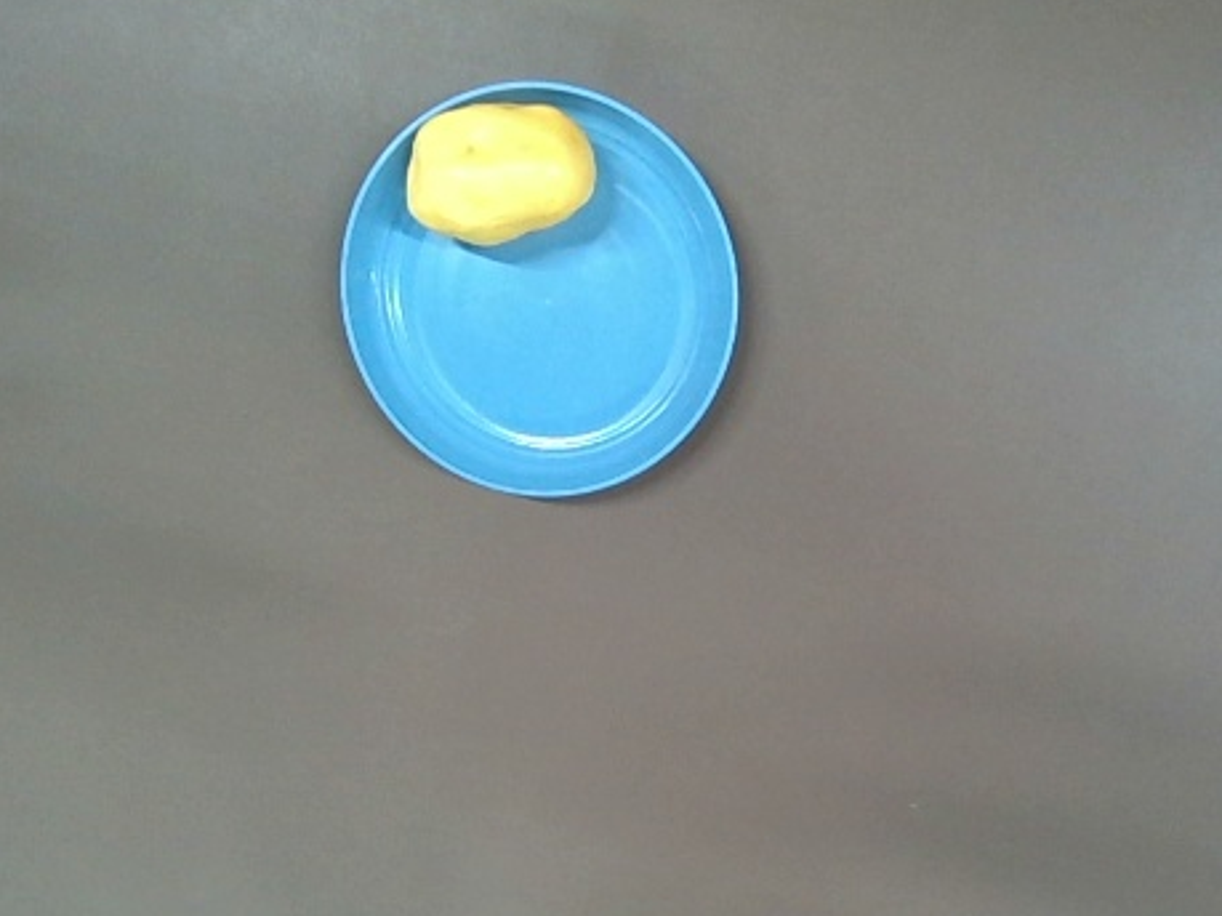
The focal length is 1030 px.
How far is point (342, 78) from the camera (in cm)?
51.0
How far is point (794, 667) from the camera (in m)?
0.587
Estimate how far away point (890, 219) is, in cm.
52.1
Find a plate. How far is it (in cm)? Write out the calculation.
Location: (552, 360)
Endpoints: (540, 83), (540, 496)
Size in the image = 496 − 83 = 413 px
Physical size ≈ 20.2 cm
Distance from the camera = focal length × physical size / size in the image = 1030 × 20.2 / 413 = 50.4 cm
